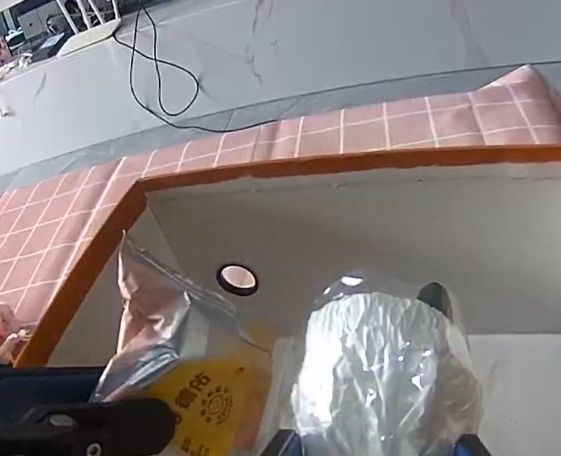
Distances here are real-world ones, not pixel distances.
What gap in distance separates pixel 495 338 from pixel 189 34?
138.6 cm

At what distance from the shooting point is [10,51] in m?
1.852

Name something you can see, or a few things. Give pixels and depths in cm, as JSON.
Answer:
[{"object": "packet", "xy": [202, 400], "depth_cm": 19.5}, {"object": "long white TV bench", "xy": [312, 26], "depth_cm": 143.3}]

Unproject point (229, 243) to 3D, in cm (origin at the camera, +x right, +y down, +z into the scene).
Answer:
(-2.5, 0.7, 28.7)

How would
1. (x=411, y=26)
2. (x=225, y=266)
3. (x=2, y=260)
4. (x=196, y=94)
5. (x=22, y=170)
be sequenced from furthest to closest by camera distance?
(x=22, y=170)
(x=196, y=94)
(x=411, y=26)
(x=2, y=260)
(x=225, y=266)

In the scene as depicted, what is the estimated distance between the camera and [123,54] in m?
1.540

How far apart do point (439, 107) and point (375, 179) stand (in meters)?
0.280

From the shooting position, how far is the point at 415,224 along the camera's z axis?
0.812ft

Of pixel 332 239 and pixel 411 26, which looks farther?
pixel 411 26

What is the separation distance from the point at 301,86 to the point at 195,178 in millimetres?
1327

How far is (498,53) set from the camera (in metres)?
1.392

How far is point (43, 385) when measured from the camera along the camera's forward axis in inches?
7.32

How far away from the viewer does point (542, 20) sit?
4.306ft

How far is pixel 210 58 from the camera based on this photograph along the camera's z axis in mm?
1526

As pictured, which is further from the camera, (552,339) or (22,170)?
(22,170)

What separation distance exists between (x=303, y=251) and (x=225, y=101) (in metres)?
1.383

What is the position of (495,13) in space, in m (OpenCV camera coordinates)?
(0.511, -0.554, 1.329)

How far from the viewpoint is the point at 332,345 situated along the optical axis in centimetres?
13.5
